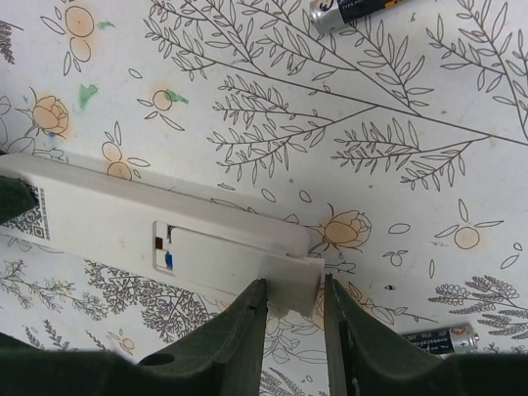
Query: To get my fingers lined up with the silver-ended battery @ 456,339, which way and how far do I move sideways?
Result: right by 0.066 metres
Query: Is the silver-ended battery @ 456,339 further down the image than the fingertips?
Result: yes
